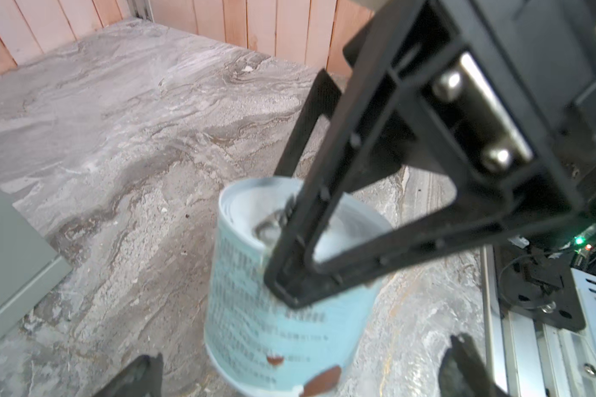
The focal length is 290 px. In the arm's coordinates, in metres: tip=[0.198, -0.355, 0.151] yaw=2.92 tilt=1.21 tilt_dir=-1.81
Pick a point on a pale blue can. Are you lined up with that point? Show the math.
Pale blue can: at (279, 337)
Spot straight below the gripper: (291, 379)
Offset right in the image ≈ -0.005 m
Offset up in the image ≈ 0.009 m
Image right, in the arm's axes = (cos(yaw), sin(yaw)) = (cos(2.92), sin(2.92)) = (-0.976, 0.220)
Image up, in the arm's axes = (-sin(yaw), cos(yaw)) = (-0.220, -0.976)
Move = offset right × image right + offset up × image up = -0.005 × (-0.976, 0.220) + 0.009 × (-0.220, -0.976) = (0.003, -0.010) m
New position = tip + move = (0.198, -0.355) + (0.003, -0.010) = (0.201, -0.365) m
Distance to move = √(0.003² + (-0.010)²) = 0.010 m
Lined up (within 0.02 m)? 0.010 < 0.02, so yes
